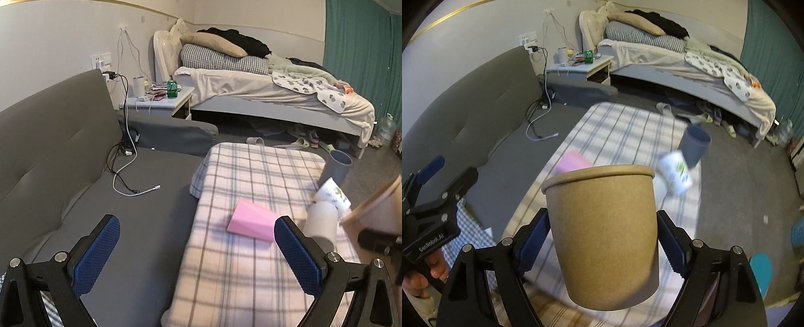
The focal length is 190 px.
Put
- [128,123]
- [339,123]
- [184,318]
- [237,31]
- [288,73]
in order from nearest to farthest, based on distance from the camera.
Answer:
[184,318]
[128,123]
[339,123]
[237,31]
[288,73]

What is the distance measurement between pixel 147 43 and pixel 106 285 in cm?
158.1

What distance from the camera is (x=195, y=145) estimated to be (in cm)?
90.6

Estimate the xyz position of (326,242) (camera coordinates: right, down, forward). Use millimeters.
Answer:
(215, 133, 248)

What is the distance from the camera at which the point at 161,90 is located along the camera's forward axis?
123.7cm

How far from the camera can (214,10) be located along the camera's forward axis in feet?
7.140

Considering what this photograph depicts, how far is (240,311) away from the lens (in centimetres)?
21.7

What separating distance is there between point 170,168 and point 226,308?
0.658m

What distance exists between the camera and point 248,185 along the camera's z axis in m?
0.454

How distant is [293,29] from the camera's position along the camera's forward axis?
2088 mm

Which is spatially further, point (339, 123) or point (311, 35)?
point (311, 35)

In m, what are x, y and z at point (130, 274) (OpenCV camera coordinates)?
(-0.195, 0.313, 0.441)

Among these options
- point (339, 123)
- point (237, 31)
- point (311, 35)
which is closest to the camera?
point (339, 123)

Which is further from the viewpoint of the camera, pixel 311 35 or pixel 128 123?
pixel 311 35

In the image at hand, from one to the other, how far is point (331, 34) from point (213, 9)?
1.914 meters

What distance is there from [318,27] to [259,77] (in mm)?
1992

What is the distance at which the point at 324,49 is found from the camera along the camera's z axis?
211.8cm

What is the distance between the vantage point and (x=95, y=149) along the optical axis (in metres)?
0.748

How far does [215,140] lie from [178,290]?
2.359ft

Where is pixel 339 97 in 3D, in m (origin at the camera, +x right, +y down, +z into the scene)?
(1.228, -0.578, 1.256)

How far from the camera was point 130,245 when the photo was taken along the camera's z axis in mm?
517

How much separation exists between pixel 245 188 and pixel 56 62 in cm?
89.8
